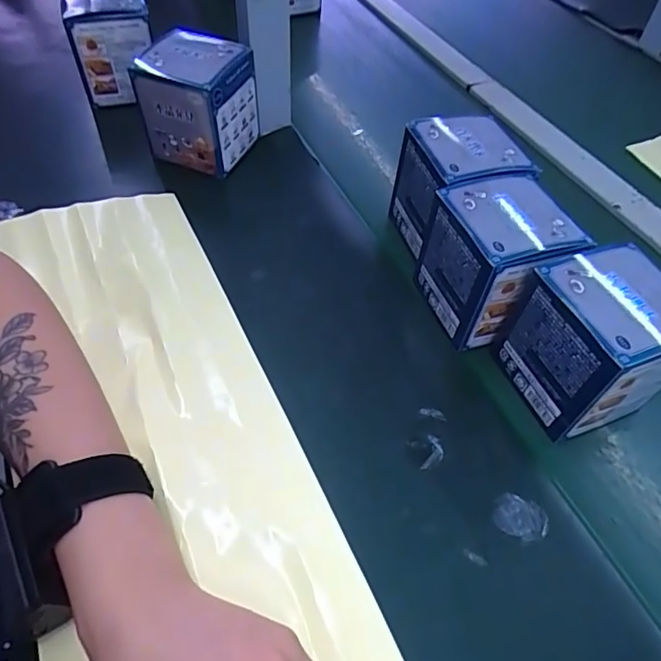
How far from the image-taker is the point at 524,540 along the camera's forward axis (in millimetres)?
303

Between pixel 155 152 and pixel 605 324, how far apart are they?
414mm

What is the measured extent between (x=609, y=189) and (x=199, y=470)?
1.599ft

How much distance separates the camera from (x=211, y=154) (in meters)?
0.50

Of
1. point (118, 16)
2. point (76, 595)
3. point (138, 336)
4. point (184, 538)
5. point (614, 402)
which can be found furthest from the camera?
point (118, 16)

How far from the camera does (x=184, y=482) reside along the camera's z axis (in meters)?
0.30

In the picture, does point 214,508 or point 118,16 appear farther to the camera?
point 118,16

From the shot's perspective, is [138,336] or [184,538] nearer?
[184,538]

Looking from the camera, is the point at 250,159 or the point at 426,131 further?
the point at 250,159

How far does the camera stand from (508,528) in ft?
1.00

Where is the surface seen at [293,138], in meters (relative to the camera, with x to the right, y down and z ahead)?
(-0.038, -0.197, 0.531)

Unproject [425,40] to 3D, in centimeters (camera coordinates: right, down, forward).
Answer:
(15.4, -46.8, 83.4)

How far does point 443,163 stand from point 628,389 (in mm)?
201

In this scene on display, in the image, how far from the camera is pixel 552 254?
328 mm

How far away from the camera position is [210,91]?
1.437 feet

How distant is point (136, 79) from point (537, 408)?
404 millimetres

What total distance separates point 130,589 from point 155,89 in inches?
15.01

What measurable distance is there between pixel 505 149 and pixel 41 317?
0.34 metres

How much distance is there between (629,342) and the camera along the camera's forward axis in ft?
0.95

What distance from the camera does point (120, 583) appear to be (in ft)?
0.71

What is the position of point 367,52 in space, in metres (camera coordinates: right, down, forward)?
(0.057, -0.430, 0.799)

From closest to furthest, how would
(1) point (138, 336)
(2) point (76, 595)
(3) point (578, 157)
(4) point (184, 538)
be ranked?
(2) point (76, 595) < (4) point (184, 538) < (1) point (138, 336) < (3) point (578, 157)

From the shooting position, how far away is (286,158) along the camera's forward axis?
51.9 centimetres
